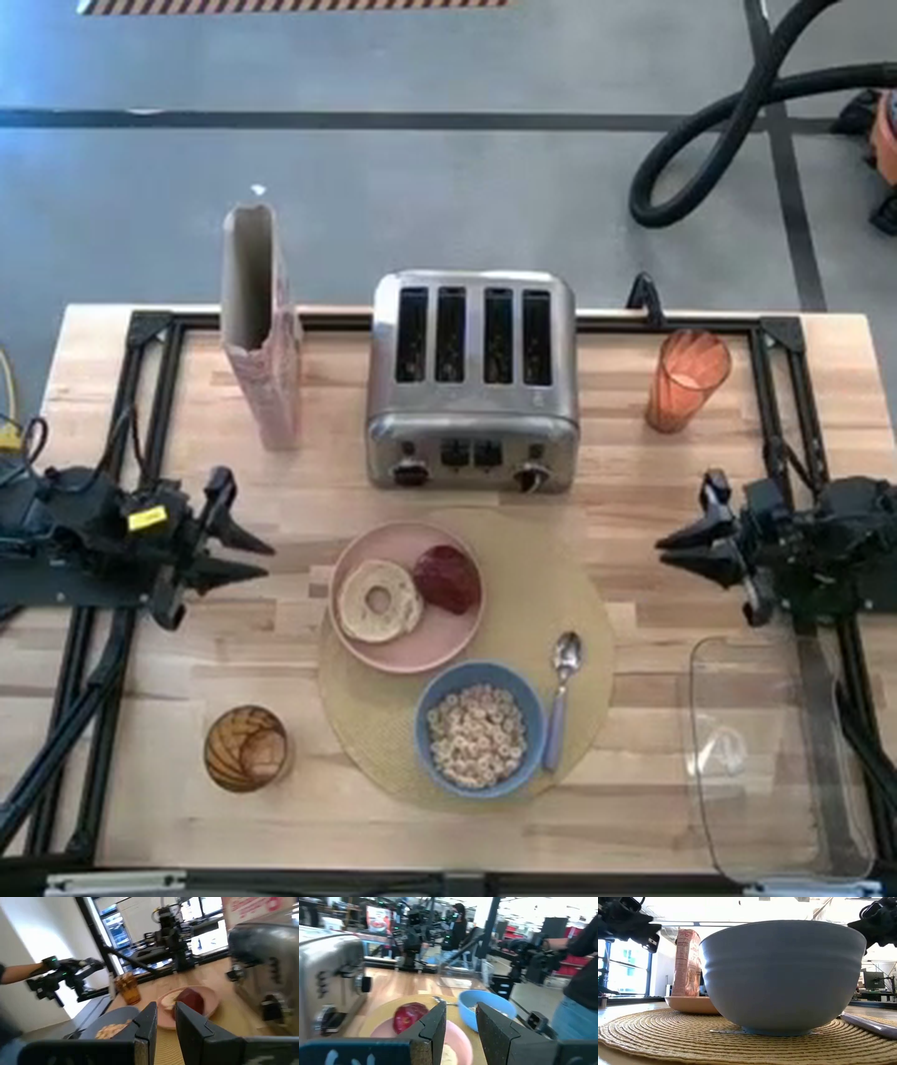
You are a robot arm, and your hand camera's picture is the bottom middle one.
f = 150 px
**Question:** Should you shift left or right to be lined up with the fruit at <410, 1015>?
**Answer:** Hmm, left.

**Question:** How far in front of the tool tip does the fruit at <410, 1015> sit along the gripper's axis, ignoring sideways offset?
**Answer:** 15.2 centimeters from the fingertips.

